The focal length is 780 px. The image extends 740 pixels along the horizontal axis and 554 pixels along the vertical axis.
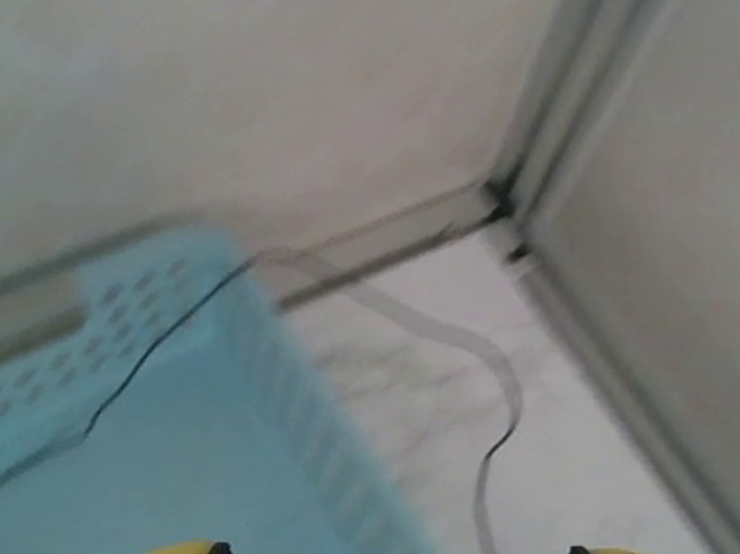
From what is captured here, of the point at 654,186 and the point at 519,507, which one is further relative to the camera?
the point at 654,186

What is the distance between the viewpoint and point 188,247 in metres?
0.33

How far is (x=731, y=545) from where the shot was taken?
39.2cm

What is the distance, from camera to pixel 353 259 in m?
0.45

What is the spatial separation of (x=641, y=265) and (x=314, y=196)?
0.20m

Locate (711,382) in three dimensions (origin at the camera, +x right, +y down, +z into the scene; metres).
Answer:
(0.194, 0.060, 0.430)

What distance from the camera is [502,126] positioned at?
18.05 inches

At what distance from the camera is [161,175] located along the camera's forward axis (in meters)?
0.33

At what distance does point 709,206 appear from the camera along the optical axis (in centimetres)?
39.2

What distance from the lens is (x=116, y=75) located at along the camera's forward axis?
274 millimetres

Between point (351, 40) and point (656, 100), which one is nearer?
point (351, 40)

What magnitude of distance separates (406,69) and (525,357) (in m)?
0.17

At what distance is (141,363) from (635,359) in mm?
279

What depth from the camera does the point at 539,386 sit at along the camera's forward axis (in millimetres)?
414

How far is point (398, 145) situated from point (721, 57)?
16.3cm

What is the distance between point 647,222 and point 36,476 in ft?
1.12

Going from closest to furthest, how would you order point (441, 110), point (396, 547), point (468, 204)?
point (396, 547) → point (441, 110) → point (468, 204)

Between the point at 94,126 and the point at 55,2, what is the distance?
5.7 centimetres

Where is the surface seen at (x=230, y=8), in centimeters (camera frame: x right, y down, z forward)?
(-4.9, -9.5, 27.6)

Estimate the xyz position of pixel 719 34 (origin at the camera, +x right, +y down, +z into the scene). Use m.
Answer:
(0.160, -0.111, 0.347)

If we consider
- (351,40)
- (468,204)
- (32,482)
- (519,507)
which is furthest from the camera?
(468,204)

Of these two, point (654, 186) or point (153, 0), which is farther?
point (654, 186)

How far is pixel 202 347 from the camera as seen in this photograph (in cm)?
38.7
